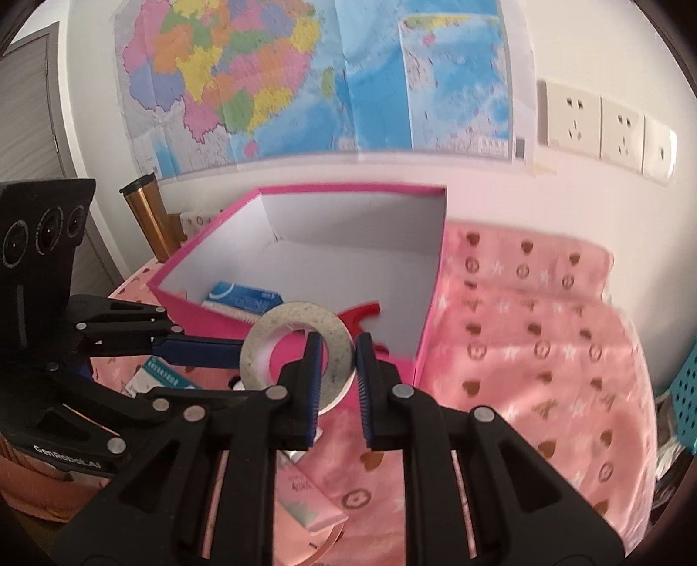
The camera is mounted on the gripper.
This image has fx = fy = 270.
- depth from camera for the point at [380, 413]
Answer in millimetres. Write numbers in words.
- seventy-two millimetres
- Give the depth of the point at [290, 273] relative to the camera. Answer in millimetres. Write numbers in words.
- three hundred ninety millimetres
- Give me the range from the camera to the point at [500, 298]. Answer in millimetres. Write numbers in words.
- two hundred eighty-nine millimetres
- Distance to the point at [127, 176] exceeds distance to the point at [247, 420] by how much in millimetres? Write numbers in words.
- five hundred ninety-seven millimetres
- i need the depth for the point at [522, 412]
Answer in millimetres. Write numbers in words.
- one hundred seventy-two millimetres
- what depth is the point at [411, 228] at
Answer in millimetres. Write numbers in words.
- three hundred forty-eight millimetres
